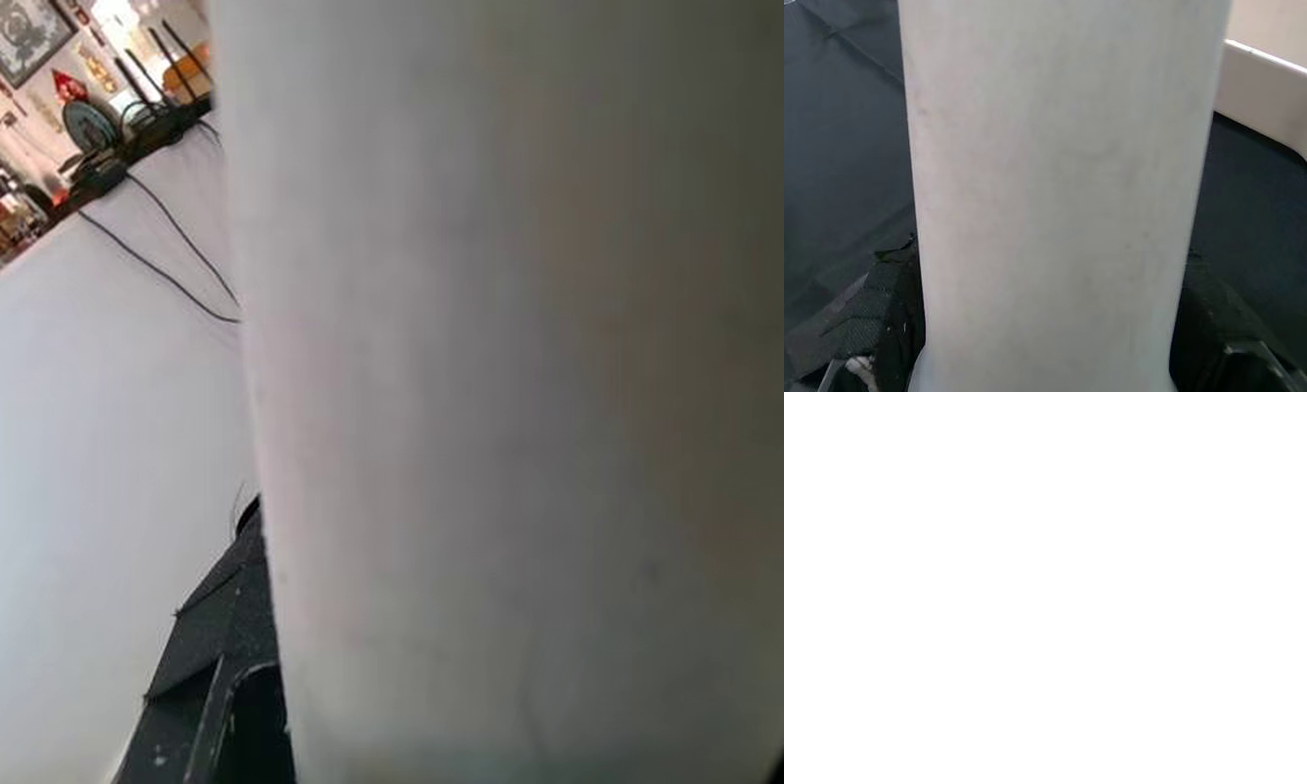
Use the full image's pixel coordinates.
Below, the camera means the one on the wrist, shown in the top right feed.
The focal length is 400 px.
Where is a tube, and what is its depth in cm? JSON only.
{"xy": [1052, 202], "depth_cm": 5.2}
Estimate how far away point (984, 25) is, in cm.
4.9
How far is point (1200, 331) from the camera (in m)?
0.065
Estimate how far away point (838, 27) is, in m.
0.356
